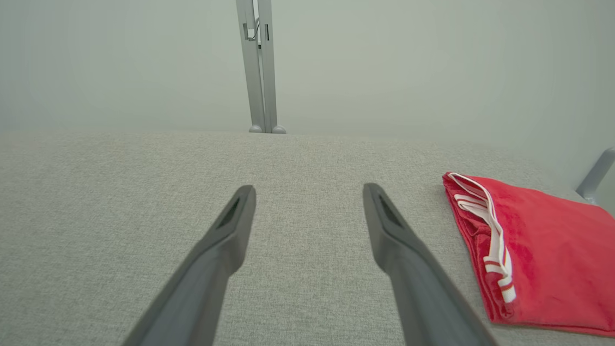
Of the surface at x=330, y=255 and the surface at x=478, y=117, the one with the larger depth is the surface at x=478, y=117.
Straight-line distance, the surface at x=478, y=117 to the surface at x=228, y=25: 677 mm.
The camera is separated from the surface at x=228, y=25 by 630 mm.
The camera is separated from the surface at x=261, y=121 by 772 mm.
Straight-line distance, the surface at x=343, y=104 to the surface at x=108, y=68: 657 mm.
